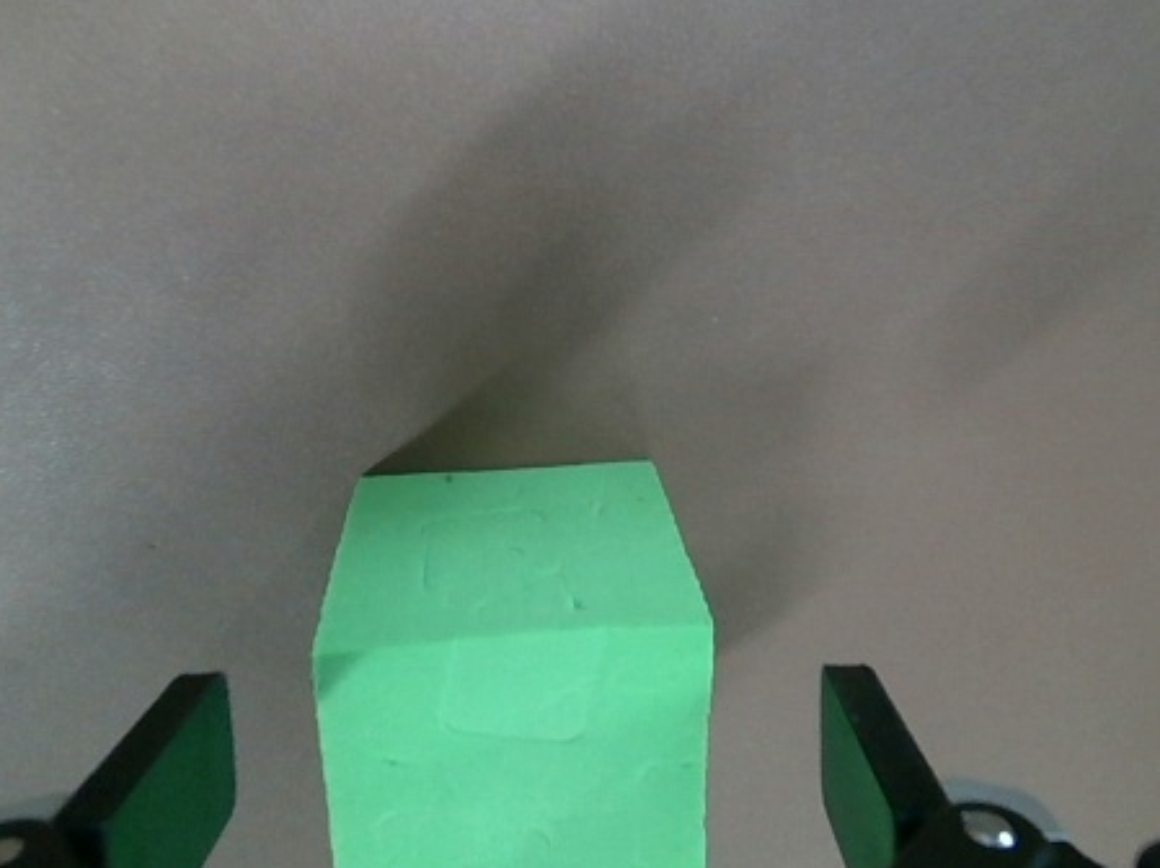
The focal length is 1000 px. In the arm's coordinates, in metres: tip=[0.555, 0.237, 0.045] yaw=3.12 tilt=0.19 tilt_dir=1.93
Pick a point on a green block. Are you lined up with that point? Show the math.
Green block: at (515, 709)
Going straight down, the gripper lands at: (527, 685)
Error right in the image ≈ -0.002 m
Error up in the image ≈ 0.006 m (as if seen from straight overhead; perspective puts the point's pixel below the landing spot)
Image right, in the arm's axes = (cos(yaw), sin(yaw)) = (cos(3.12), sin(3.12)) = (-1.000, 0.022)
Image up, in the arm's axes = (-sin(yaw), cos(yaw)) = (-0.022, -1.000)
Move = error right × image right + error up × image up = -0.002 × (-1.000, 0.022) + 0.006 × (-0.022, -1.000) = (0.002, -0.006) m
New position = tip + move = (0.555, 0.237) + (0.002, -0.006) = (0.557, 0.231) m
Distance to move = √(0.002² + (-0.006)²) = 0.006 m
Lined up (within 0.02 m)? 0.006 < 0.02, so yes
